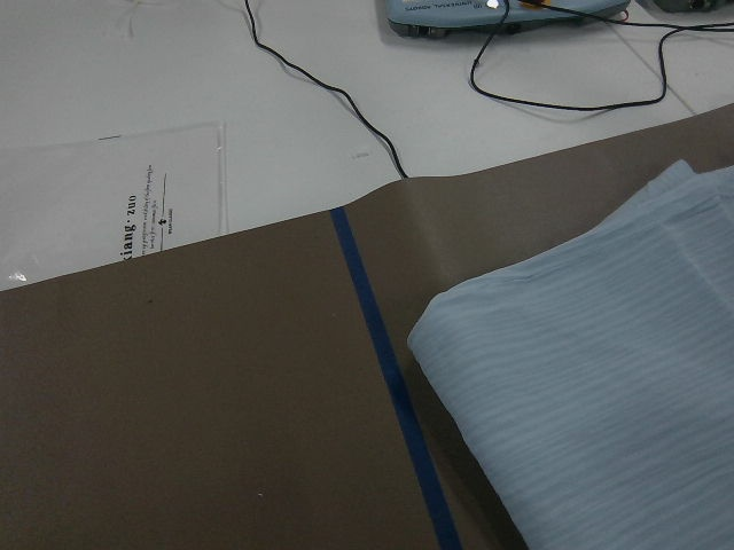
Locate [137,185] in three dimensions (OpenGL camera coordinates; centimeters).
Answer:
(-23.4, 9.5, -54.3)

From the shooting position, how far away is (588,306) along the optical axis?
319 mm

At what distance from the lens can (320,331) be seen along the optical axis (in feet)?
1.070

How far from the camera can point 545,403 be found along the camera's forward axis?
27.9 centimetres

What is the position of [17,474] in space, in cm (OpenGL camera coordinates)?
(-19.0, -10.7, -28.8)

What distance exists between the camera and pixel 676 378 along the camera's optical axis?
299 millimetres

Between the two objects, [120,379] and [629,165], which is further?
[629,165]

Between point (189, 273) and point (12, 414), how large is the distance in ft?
0.424

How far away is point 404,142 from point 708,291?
0.328 meters

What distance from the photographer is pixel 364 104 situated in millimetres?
597

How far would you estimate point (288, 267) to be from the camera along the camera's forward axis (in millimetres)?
353

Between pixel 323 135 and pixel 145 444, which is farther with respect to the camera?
pixel 323 135

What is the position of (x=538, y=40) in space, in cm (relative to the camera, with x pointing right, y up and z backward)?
(20.6, 28.7, -64.2)

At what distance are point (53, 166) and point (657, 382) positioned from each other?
1.935 ft

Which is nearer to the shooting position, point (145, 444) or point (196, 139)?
point (145, 444)

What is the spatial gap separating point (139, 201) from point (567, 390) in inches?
17.12

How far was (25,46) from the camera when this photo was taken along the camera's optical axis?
0.694 m

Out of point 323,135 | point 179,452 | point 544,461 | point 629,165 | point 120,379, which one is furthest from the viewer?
point 323,135

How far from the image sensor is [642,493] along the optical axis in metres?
0.267

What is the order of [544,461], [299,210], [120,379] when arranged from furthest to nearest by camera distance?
1. [299,210]
2. [120,379]
3. [544,461]

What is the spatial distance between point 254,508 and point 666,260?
0.927 feet

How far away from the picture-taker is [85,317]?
0.341 meters

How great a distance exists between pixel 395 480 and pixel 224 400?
0.106 meters
